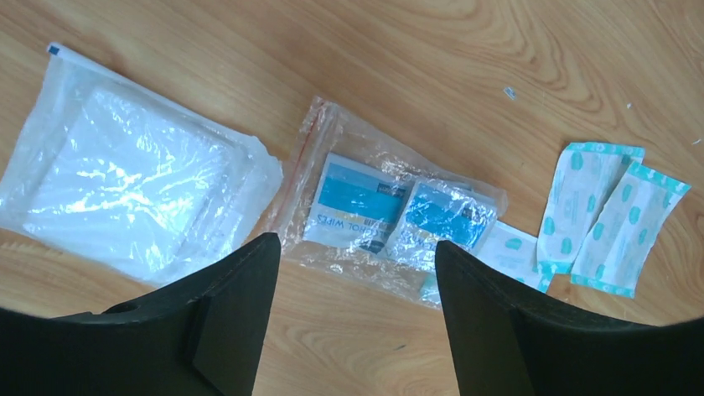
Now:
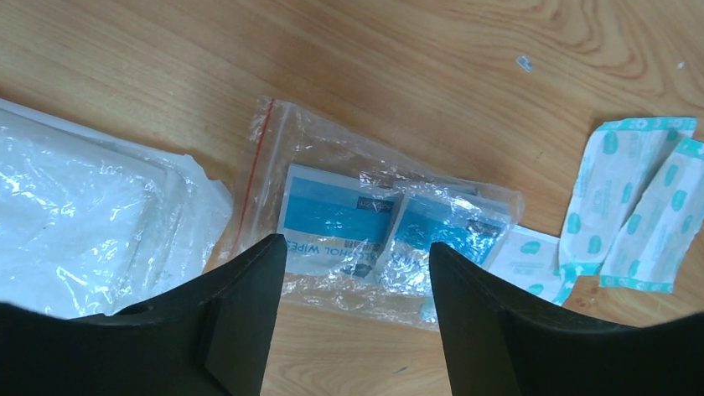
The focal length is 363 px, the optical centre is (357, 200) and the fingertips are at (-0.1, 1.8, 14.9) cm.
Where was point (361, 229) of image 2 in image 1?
[378, 210]
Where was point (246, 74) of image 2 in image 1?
[305, 81]
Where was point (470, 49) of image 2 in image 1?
[469, 78]
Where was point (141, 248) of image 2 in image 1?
[207, 208]
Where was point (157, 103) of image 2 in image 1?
[238, 96]
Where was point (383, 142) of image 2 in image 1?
[402, 142]
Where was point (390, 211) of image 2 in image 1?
[402, 197]
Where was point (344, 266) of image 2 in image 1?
[361, 241]
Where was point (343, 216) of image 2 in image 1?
[365, 198]
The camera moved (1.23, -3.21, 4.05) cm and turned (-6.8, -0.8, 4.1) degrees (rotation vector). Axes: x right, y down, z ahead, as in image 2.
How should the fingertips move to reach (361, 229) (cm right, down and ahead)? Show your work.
In image 1: (378, 210)
Lens distortion: small
Without the rotation = (378, 210) rotated by (6.8, 0.8, -4.1) degrees = (382, 165)
Shift in y = 165 - 229 = -64 px
Pixels from centre = 165 - 200 = -35 px
Depth = (focal length * move down - pixels from centre * move ahead) / shift = (363 * (-3.21) - (-35) * 4.05) / (-64) = (-1165.23 - (-141.75)) / (-64) = -1023.48 / (-64) = 16.0 cm
Right of the camera = (x - centre x) * depth / focal length = (361 - 357) * 16.0 / 363 = 0.2 cm
Down from the camera = (y - centre y) * depth / focal length = (229 - 200) * 16.0 / 363 = 1.3 cm
From the fingertips = (right, down, depth) - fingertips = (0.2, 1.3, 16.0) - (-0.1, 1.8, 14.9) = (0.3, -0.5, 1.1) cm
Between the fingers? maybe
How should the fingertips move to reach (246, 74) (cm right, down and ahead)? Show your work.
In image 1: (305, 81)
Lens distortion: small
Without the rotation = (305, 81) rotated by (6.8, 0.8, -4.1) degrees = (297, 36)
Shift in x = 297 - 246 = 51 px
Pixels from centre = 297 - 357 = -60 px
Depth = (focal length * move right - pixels from centre * move ahead) / shift = (363 * 1.23 - (-60) * 4.05) / 51 = (446.49 - (-243)) / 51 = 689.49 / 51 = 13.5 cm
Right of the camera = (x - centre x) * depth / focal length = (246 - 357) * 13.5 / 363 = -4.1 cm
Down from the camera = (y - centre y) * depth / focal length = (74 - 200) * 13.5 / 363 = -4.7 cm
From the fingertips = (right, down, depth) - fingertips = (-4.1, -4.7, 13.5) - (-0.1, 1.8, 14.9) = (-4.0, -6.5, -1.4) cm
Between the fingers? no
